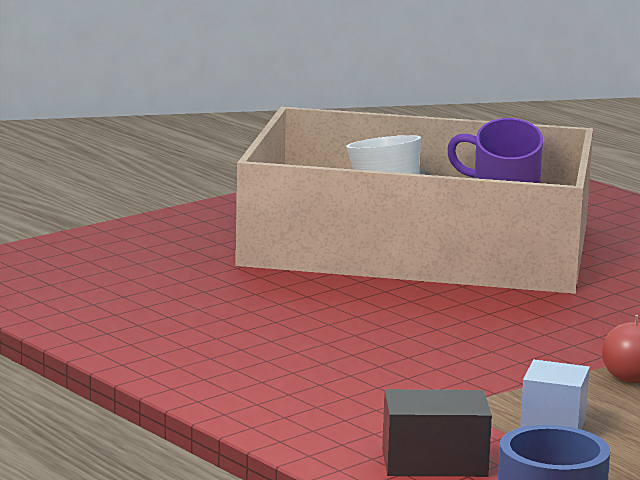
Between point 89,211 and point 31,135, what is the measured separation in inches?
25.83

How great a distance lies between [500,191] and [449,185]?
5.6 centimetres

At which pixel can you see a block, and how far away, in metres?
[555,394], 1.859 metres

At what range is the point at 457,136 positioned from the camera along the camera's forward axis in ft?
7.808

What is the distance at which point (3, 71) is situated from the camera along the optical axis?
17.129 ft

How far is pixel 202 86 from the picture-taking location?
536.4 cm

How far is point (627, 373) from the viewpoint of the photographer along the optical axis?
1.981 meters

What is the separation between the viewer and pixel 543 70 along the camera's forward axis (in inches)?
220.15

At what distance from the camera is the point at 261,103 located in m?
5.419

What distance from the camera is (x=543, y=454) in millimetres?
1776

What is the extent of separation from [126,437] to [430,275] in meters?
1.213

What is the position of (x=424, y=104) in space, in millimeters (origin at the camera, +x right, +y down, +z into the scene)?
(281, -365, 5535)

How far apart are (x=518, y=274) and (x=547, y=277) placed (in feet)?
0.104

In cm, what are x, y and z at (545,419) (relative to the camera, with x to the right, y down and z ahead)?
(20.5, 16.3, 186.9)

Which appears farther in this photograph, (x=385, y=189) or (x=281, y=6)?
(x=281, y=6)

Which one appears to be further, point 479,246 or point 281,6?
point 281,6

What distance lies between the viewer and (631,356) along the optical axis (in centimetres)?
197.4

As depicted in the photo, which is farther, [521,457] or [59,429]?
[59,429]
